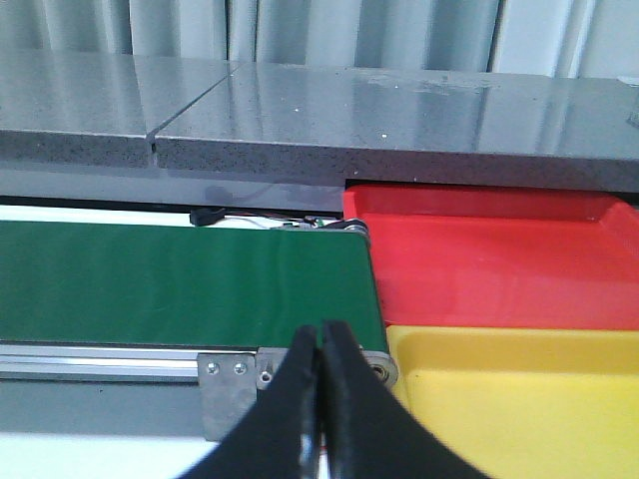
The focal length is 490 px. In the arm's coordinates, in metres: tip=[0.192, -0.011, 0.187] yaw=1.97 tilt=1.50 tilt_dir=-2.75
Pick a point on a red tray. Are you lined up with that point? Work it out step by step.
Red tray: pixel (499, 259)
Where the gripper would land if it went straight down: below the image
Offset right in the image: about 0.188 m
Offset up in the image: about 0.356 m
Image right, in the arm's axes = (cos(yaw), sin(yaw)) = (cos(1.97), sin(1.97)) = (-0.389, 0.921)
Image up, in the arm's axes = (-sin(yaw), cos(yaw)) = (-0.921, -0.389)
Move = offset right * image right + offset up * image up = 0.188 * (-0.389, 0.921) + 0.356 * (-0.921, -0.389) = (-0.401, 0.035) m
New position = tip + move = (0.192, -0.011) + (-0.401, 0.035) = (-0.209, 0.024) m
Distance to move = sqrt((-0.401)^2 + 0.035^2) = 0.403 m
Lined up (within 0.02 m)? 0.403 >= 0.02, so no
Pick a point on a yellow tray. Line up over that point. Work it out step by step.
Yellow tray: pixel (520, 389)
Where the gripper would land if it went straight down: below the image
Offset right in the image: about 0.144 m
Offset up in the image: about 0.178 m
Image right, in the arm's axes = (cos(yaw), sin(yaw)) = (cos(1.97), sin(1.97)) = (-0.389, 0.921)
Image up, in the arm's axes = (-sin(yaw), cos(yaw)) = (-0.921, -0.389)
Move = offset right * image right + offset up * image up = 0.144 * (-0.389, 0.921) + 0.178 * (-0.921, -0.389) = (-0.220, 0.063) m
New position = tip + move = (0.192, -0.011) + (-0.220, 0.063) = (-0.028, 0.052) m
Distance to move = sqrt((-0.220)^2 + 0.063^2) = 0.229 m
Lined up to begin with (within 0.02 m)? 0.229 >= 0.02, so no
